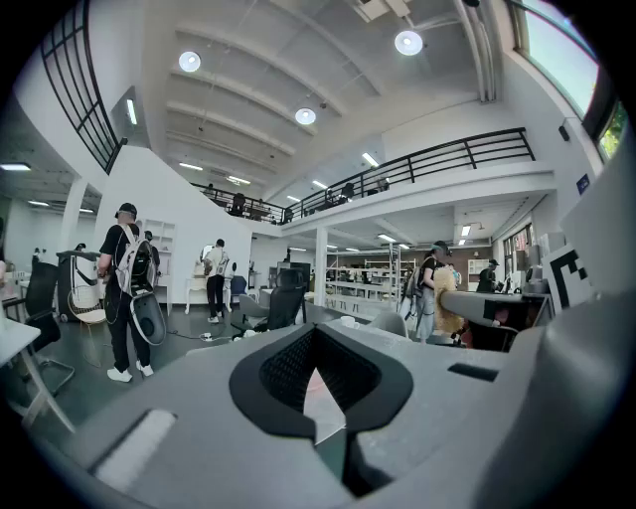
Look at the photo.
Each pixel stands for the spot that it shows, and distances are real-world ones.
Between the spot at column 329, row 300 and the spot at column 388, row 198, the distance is 10.7 ft.
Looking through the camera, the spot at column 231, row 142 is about 14.2 ft away.
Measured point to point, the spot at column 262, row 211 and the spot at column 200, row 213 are 9.1 ft apart.
